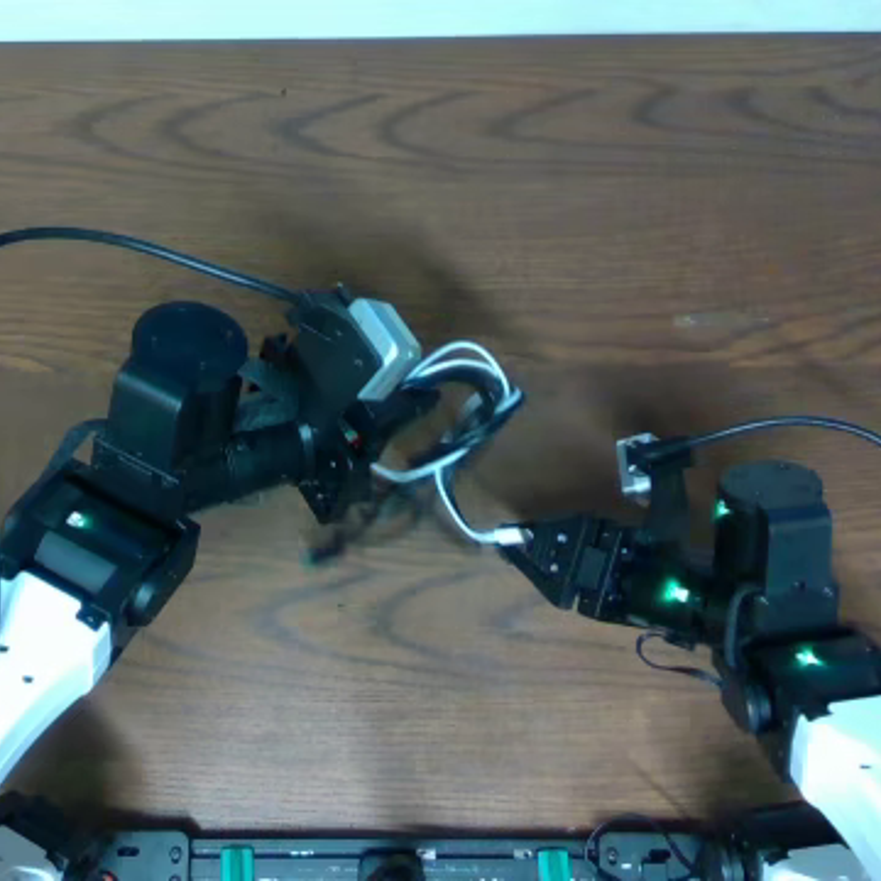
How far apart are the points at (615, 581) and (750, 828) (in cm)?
17.2
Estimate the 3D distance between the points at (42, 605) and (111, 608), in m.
0.03
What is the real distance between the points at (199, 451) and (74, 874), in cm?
31.5
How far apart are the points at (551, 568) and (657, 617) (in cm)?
11.1
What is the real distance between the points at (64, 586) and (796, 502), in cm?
41.0
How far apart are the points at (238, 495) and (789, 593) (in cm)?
32.2
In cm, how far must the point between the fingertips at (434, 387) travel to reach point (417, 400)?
3.1
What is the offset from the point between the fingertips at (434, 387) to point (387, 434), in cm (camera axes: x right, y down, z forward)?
-3.0, 2.9, -1.4
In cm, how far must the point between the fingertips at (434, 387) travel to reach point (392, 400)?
5.8
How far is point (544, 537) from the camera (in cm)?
83.0
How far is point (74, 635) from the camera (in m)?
0.50
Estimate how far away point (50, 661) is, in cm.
49.5
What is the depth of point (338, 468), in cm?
61.4
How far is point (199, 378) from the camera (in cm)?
51.9
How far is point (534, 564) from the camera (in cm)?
76.7
